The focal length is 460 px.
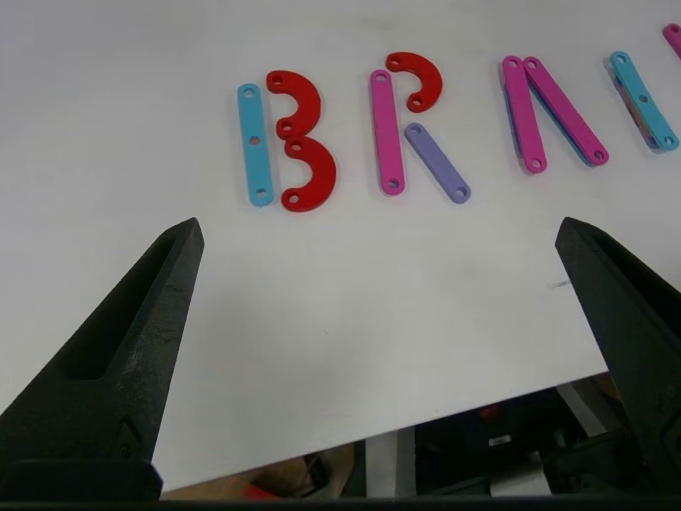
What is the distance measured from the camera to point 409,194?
1.299ft

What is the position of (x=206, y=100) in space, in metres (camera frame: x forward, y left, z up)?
(0.414, 0.121, 0.140)

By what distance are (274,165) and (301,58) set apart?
12.0 cm

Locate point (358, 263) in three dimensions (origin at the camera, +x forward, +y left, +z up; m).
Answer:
(0.371, -0.015, -0.007)

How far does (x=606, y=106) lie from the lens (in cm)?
44.5

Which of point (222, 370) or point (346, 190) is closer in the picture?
point (222, 370)

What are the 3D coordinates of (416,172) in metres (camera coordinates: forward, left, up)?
(0.404, -0.067, 0.073)

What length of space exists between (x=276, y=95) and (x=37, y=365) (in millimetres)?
290

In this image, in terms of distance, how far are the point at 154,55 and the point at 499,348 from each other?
1.320 feet

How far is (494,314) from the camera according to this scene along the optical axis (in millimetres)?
364

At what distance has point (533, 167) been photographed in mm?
403

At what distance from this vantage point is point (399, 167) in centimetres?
39.1

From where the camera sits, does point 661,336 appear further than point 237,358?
No

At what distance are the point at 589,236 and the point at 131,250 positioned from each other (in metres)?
0.338

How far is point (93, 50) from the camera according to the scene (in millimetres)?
426

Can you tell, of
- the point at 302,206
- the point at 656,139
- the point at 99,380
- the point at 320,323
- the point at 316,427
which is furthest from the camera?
the point at 656,139

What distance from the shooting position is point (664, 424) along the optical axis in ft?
0.269

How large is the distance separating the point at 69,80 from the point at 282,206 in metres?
0.230

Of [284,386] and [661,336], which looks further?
[284,386]

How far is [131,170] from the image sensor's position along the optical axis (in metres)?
0.385

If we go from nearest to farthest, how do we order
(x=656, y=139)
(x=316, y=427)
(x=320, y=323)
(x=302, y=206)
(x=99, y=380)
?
(x=99, y=380), (x=316, y=427), (x=320, y=323), (x=302, y=206), (x=656, y=139)

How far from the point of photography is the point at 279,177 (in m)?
0.393

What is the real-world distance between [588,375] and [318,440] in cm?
21.6
